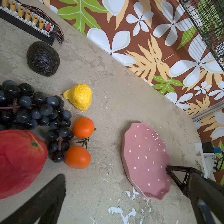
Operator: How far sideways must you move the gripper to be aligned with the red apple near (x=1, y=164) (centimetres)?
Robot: left: 12.6
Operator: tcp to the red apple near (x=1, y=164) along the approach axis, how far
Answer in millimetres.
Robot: 31
